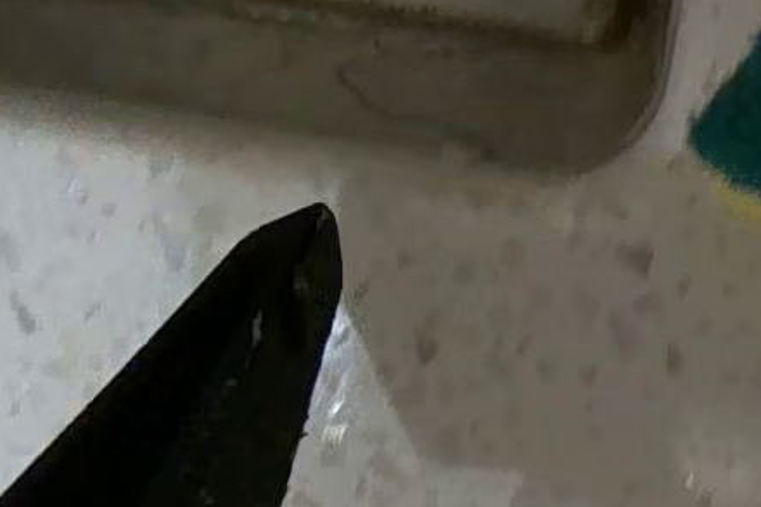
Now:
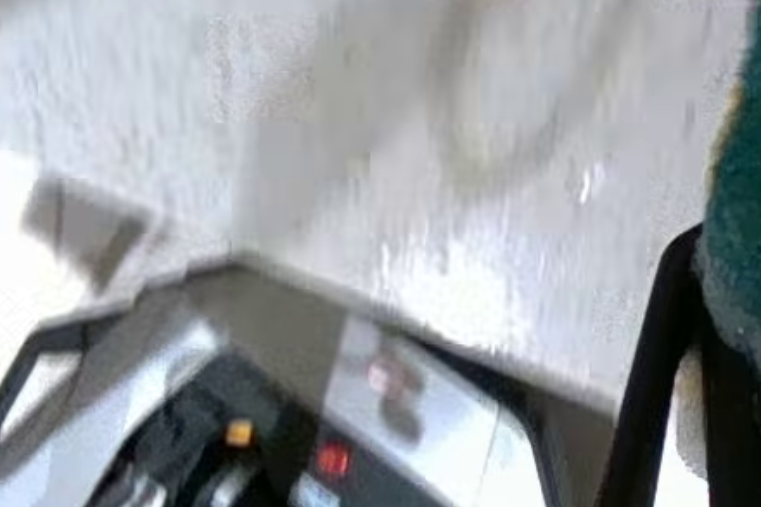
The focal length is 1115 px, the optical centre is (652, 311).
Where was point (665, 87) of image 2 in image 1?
out of view
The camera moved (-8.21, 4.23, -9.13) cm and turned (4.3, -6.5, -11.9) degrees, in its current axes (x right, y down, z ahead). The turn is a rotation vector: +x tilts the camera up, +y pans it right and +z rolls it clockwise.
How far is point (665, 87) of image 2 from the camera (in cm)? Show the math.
Match in image 1: out of view, so can't triangulate
Depth: about 24.4 cm
